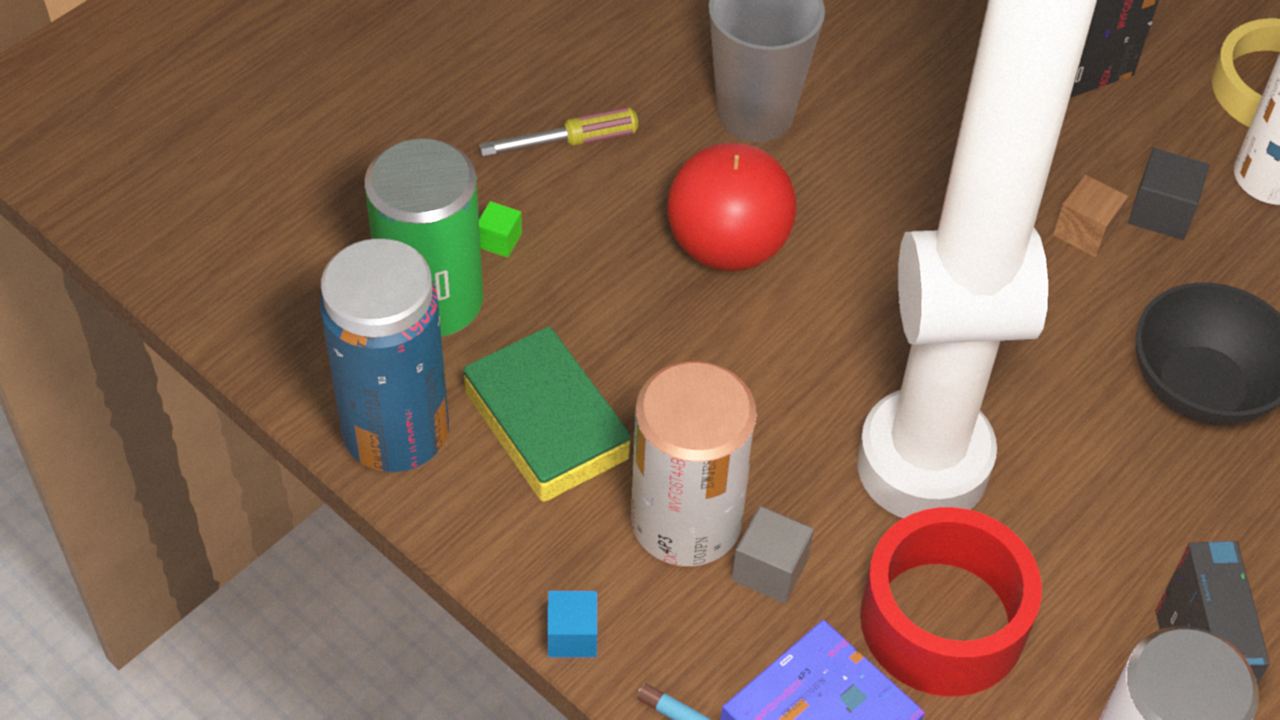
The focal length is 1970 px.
Along the viewing direction, how far away is the jar at <385, 354>?
That's 3.6 feet.
Depth reading at the spot at <1107, 191>?
About 4.2 feet from the camera.
From the battery at <667, 704>, how far is the jar at <385, 354>?
Roughly 0.8 feet in a straight line.
Check: the block at <499, 229> nearer than 10 feet to camera? Reply YES or NO.
YES
